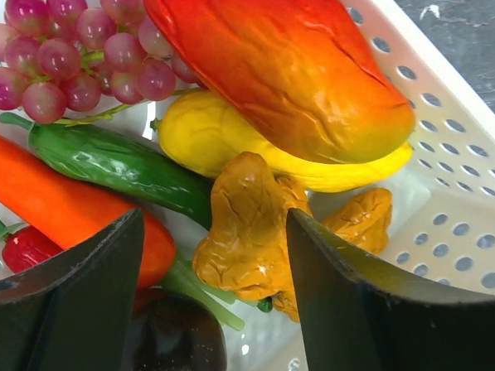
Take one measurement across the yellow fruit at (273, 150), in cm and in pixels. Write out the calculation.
Physical size ~ 11.5 cm
Edge pixels: (156, 121), (385, 178)
Size in the image = sqrt((385 - 156)**2 + (178 - 121)**2) = 236 px
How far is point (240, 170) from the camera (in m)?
0.14
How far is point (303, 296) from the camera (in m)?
0.12
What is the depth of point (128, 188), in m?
0.17
